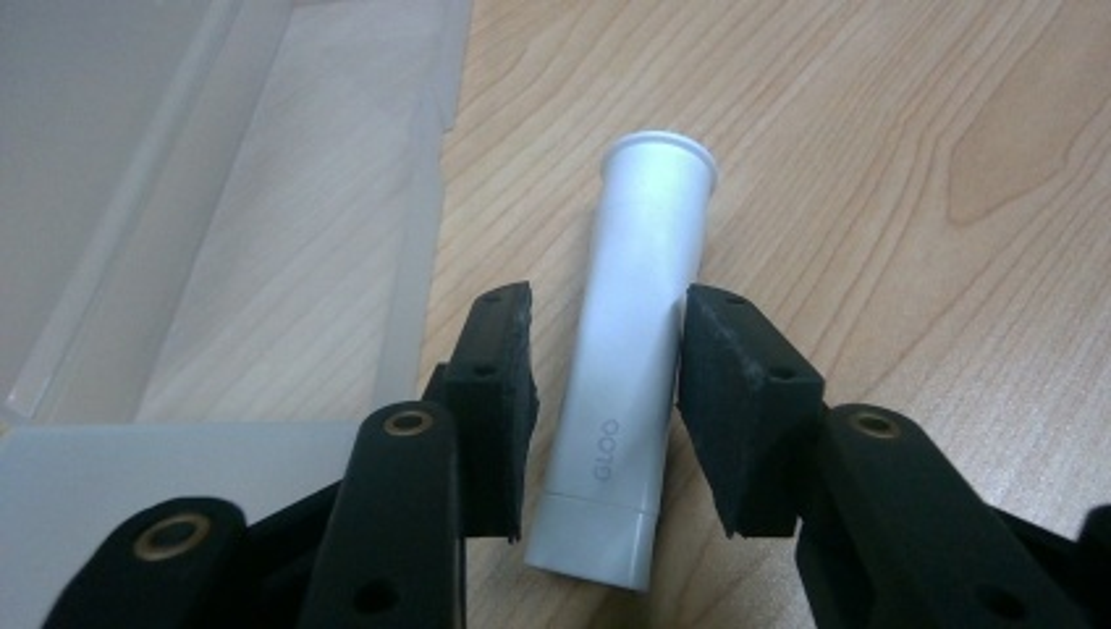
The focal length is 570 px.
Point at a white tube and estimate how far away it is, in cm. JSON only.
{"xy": [590, 535], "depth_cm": 9.1}
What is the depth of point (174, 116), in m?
0.154
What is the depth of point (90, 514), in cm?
12.5
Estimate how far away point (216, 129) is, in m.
0.169
